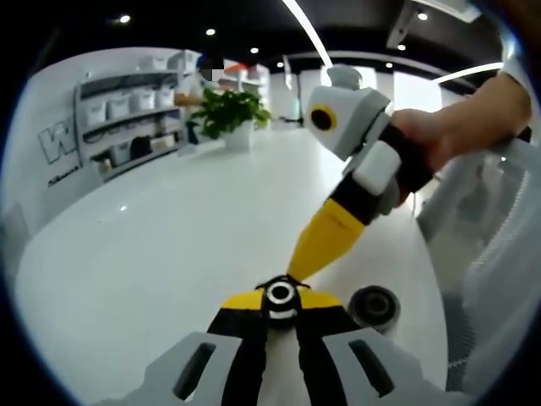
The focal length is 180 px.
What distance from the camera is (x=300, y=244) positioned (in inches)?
3.79

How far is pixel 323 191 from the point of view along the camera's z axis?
31.8 centimetres

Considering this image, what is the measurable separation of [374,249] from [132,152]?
2.34m

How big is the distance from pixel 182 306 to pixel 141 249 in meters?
0.12

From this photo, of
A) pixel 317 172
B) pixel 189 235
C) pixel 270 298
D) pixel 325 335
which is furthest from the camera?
pixel 317 172

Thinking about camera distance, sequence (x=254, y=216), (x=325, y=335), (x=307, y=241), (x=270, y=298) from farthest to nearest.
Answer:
(x=254, y=216) → (x=270, y=298) → (x=307, y=241) → (x=325, y=335)

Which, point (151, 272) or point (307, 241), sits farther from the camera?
point (151, 272)

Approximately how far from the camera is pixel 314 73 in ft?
12.98

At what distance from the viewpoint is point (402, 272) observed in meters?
0.14

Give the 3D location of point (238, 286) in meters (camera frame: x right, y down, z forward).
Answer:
(-0.034, 0.071, 0.150)

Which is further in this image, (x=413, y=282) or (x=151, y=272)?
(x=151, y=272)

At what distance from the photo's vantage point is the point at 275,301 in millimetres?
112

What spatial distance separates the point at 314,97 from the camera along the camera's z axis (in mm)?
141

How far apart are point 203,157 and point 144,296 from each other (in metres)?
0.67

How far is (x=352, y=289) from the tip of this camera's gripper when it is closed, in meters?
0.07

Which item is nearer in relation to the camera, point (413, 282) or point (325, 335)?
point (325, 335)

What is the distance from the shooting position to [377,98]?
0.12m

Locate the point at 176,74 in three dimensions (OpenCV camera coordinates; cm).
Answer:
(-133.1, -176.6, 162.2)

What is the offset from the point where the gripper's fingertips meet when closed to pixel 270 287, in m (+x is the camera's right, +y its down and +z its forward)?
(-0.008, 0.000, 0.007)

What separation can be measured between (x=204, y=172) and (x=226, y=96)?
1.299 ft

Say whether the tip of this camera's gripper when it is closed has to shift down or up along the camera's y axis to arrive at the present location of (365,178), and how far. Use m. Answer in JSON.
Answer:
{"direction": "up", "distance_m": 0.075}

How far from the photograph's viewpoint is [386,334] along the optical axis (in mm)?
91

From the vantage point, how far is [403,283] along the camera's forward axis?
0.13 metres

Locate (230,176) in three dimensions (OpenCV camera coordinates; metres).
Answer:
(-0.114, -0.078, 0.432)

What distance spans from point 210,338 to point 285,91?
5.24 m

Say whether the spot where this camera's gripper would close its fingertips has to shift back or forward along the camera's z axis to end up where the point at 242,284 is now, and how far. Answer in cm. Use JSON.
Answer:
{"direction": "forward", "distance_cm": 3.6}

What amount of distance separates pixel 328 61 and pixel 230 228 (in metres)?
5.13
